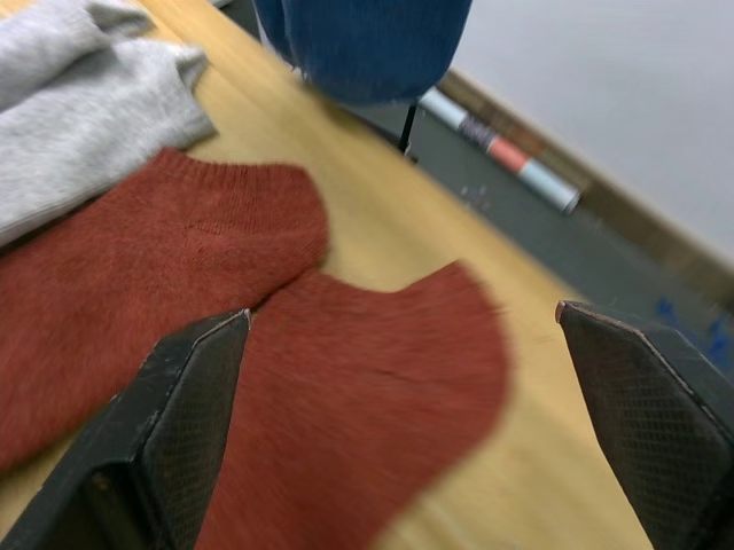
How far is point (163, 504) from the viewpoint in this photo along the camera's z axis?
6.0 centimetres

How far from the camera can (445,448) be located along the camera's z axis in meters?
0.150

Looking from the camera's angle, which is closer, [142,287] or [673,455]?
[673,455]

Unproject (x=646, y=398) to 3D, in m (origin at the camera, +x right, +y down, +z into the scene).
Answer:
(0.044, 0.020, 0.071)

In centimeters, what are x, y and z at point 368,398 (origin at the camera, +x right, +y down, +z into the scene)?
(0.0, 4.4, 15.5)

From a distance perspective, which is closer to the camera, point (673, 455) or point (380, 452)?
point (673, 455)

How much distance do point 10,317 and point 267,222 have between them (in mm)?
96

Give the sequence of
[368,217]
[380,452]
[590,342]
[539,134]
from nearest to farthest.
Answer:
[590,342] < [380,452] < [368,217] < [539,134]

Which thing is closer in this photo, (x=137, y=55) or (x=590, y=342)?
(x=590, y=342)

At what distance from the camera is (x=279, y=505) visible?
0.443 ft

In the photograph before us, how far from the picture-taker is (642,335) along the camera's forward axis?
0.074m

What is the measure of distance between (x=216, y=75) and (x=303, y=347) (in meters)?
0.170

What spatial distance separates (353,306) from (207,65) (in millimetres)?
171

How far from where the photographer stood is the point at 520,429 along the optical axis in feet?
0.518

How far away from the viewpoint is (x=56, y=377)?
14.5 cm

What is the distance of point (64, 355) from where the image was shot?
14.9 cm

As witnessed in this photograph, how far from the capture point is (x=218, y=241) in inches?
7.09

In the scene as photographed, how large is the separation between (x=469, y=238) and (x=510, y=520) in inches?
4.37

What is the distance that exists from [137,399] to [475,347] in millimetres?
124

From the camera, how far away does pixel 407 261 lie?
0.192 m

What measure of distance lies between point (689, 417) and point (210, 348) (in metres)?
0.075

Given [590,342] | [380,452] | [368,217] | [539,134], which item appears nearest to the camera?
[590,342]

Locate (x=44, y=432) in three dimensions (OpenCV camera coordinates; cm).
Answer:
(-10.1, 5.0, 13.8)
